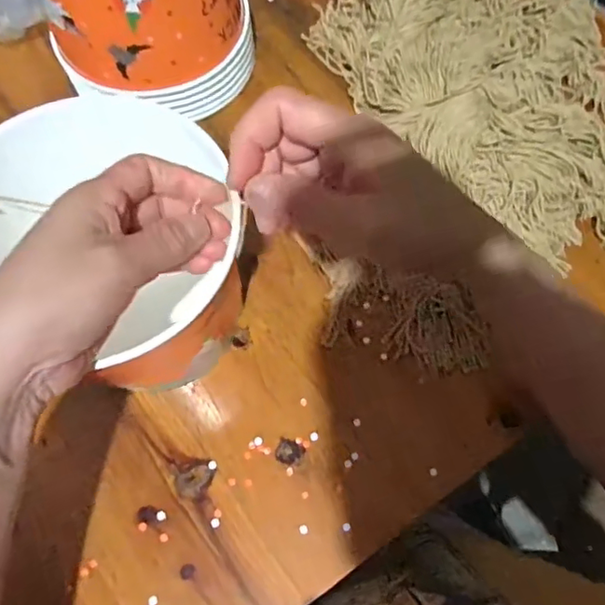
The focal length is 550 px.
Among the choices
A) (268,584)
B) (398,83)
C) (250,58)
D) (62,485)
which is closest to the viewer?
(268,584)

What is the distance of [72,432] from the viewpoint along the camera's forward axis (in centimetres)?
40.3

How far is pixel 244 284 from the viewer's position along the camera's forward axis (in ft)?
1.436

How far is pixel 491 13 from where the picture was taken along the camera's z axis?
465 mm

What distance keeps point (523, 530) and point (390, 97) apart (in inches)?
33.57

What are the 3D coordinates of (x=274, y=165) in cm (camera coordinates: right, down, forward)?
(-1.3, -6.5, 26.2)

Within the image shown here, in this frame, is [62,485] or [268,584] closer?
[268,584]

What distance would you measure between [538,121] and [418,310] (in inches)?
6.96

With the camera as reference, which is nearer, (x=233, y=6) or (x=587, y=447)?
(x=587, y=447)

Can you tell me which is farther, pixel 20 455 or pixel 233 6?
pixel 233 6

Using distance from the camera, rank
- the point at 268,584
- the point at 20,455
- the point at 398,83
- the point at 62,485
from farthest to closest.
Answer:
the point at 398,83 → the point at 62,485 → the point at 268,584 → the point at 20,455

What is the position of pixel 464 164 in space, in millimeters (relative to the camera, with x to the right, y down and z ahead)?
(121, -102, 401)

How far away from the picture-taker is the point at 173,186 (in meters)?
0.290

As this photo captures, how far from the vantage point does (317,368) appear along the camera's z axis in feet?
1.339

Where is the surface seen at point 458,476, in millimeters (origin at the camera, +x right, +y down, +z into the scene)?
(109, 121, 375)

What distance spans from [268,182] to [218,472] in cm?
22.4

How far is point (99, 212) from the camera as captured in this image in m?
0.254

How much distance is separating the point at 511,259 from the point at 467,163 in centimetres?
16.2

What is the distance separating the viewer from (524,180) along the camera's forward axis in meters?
0.391

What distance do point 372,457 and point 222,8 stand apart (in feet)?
1.168

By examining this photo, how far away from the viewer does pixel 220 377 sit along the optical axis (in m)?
0.410

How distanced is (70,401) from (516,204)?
0.351 meters

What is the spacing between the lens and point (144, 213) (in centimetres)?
29.3
